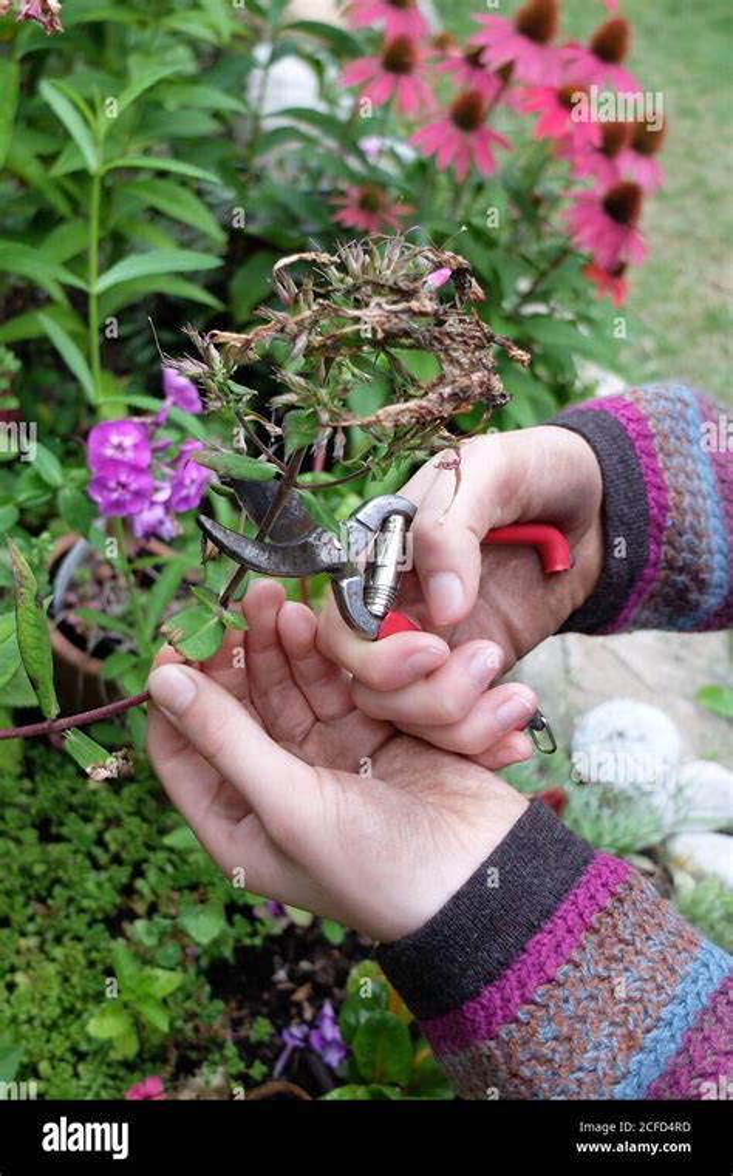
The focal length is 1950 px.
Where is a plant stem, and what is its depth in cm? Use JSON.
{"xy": [93, 289], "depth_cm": 113.7}
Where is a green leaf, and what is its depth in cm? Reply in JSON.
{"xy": [33, 632], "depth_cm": 82.5}
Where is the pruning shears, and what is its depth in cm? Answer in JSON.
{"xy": [364, 560], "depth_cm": 86.8}
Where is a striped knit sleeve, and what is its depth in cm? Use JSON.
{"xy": [659, 510], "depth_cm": 105.8}
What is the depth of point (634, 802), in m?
1.292
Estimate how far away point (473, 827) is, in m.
0.884
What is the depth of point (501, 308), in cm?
145.1
